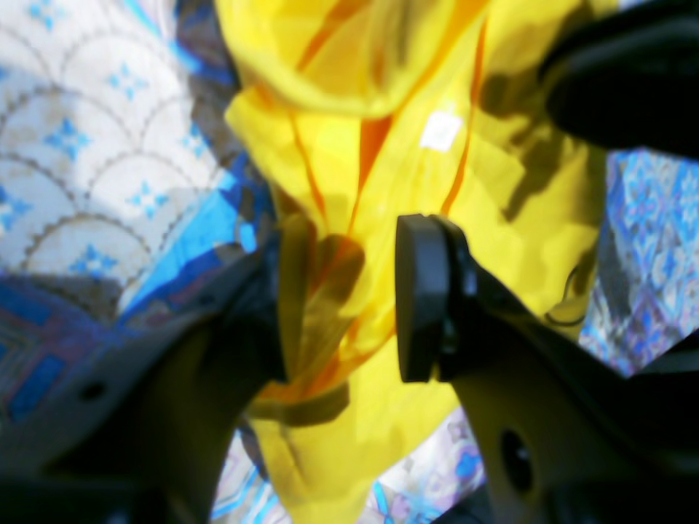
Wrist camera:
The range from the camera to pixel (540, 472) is 6.5cm.
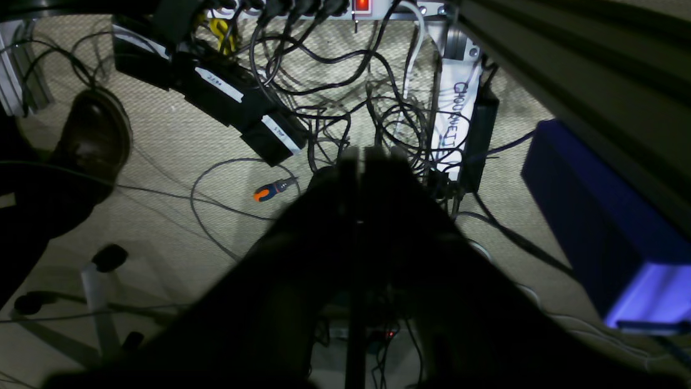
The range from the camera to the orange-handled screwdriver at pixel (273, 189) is 86.4cm.
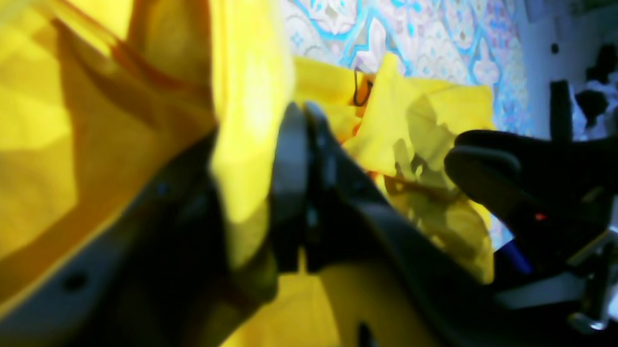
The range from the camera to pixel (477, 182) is 29.8cm.
